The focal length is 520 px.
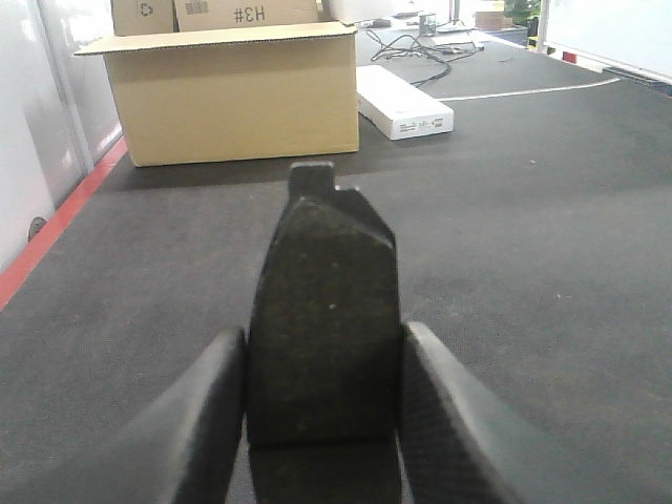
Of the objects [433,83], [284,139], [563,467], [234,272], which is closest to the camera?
[563,467]

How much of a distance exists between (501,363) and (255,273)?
313 millimetres

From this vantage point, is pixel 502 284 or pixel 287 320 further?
pixel 502 284

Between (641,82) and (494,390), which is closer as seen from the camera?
(494,390)

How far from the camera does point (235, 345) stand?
0.339 feet

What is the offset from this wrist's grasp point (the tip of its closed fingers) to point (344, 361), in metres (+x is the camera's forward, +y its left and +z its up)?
(0.007, -0.005, -0.003)

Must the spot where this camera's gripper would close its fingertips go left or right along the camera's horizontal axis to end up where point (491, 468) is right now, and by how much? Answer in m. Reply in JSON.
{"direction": "right", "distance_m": 0.021}

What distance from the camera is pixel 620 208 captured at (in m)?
0.746

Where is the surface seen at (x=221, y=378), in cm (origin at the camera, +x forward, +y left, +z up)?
(9.1, 1.8, -2.6)

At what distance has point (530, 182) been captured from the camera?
0.848 metres

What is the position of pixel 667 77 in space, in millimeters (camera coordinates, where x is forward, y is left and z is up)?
(1274, -837, 367)

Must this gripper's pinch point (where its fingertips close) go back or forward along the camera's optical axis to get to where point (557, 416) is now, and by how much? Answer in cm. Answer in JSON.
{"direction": "forward", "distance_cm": 30.9}

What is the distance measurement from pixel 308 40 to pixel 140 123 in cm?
35.4

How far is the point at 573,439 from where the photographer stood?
410 mm

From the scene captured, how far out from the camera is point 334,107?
99.3cm

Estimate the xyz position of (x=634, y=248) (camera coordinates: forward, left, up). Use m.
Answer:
(0.649, -0.385, -0.025)

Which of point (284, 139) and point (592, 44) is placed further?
point (592, 44)

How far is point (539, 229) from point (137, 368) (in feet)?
1.740

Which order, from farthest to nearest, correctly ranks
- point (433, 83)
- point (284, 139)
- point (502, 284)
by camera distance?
point (433, 83)
point (284, 139)
point (502, 284)

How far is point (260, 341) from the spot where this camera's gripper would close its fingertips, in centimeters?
1.5

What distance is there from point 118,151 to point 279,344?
113.1cm

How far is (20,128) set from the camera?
2.777ft

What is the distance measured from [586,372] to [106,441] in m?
0.490

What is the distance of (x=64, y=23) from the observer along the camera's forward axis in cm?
105.9

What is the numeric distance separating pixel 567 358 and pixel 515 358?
0.047 meters

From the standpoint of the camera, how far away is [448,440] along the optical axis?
0.267 ft

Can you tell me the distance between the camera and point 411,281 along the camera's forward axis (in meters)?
0.617
